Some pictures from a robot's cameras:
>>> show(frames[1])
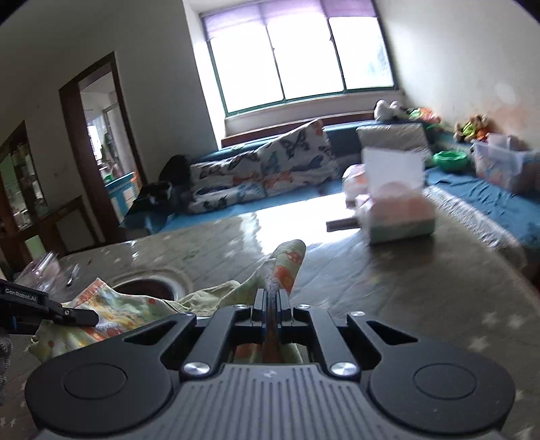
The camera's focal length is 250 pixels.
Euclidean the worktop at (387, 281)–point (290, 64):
282.5 cm
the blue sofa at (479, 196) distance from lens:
99.0 cm
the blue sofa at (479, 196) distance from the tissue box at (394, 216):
115.2 cm
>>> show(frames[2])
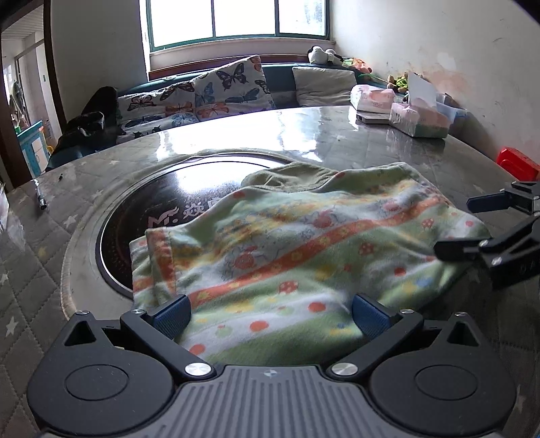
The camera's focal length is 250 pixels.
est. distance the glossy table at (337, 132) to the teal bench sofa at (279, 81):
171.8 cm
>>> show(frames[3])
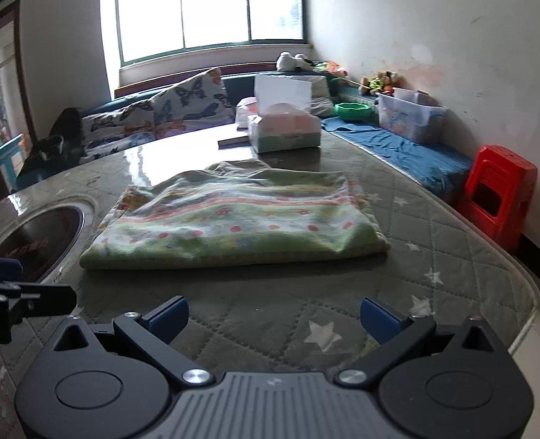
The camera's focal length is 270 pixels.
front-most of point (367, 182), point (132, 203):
point (132, 203)
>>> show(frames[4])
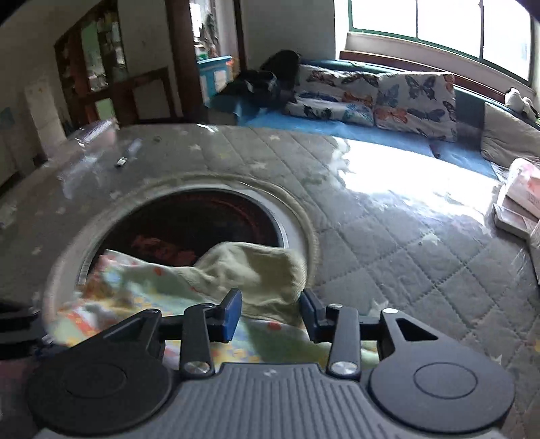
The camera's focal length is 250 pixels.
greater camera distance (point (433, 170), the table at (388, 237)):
point (433, 170)
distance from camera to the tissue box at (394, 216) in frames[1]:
34.6 cm
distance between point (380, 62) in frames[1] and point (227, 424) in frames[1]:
330.2 cm
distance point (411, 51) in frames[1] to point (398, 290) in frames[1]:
275.4 cm
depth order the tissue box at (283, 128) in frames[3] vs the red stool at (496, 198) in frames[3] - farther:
the red stool
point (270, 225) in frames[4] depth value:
26.7 cm
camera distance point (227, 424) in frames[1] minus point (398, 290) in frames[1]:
-23.4 cm
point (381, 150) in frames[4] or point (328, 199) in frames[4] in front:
point (328, 199) in frames[4]
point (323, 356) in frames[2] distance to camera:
11.8 cm
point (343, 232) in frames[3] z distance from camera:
23.5 cm
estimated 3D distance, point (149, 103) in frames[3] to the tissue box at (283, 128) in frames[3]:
164.4 cm
